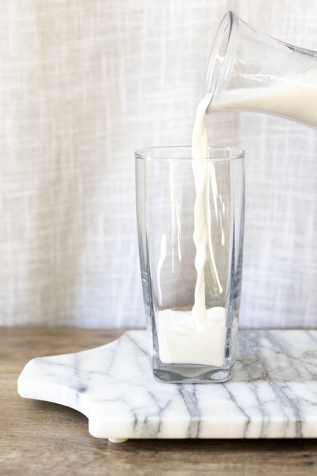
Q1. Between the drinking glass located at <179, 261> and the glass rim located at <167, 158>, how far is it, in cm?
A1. It's about 6.9 cm.

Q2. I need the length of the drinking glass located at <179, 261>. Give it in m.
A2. Around 0.158 m, longest side.

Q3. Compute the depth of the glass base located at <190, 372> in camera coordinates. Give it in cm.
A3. Looks like 52.7 cm.

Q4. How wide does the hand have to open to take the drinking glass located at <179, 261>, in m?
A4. roughly 0.068 m

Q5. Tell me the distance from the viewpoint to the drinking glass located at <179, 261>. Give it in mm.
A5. Close to 513 mm.

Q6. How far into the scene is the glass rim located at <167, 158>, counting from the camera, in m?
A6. It's about 0.499 m away.

